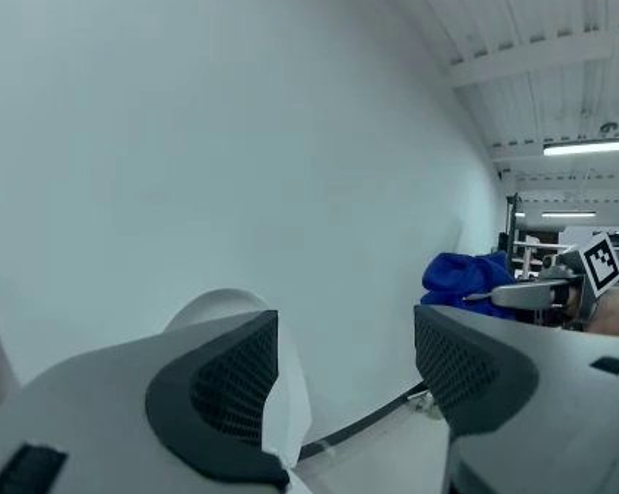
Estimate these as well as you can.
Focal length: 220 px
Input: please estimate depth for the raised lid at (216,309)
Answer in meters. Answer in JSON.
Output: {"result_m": 0.488}
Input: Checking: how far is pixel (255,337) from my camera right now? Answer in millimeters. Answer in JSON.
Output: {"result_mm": 84}
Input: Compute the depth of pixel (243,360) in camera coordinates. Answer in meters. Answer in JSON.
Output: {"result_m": 0.077}
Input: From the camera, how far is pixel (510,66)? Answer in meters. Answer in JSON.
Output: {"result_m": 0.965}
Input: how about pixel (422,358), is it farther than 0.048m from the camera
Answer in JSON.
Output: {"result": true}
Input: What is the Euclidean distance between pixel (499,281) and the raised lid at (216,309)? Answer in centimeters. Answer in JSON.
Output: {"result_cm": 51.4}
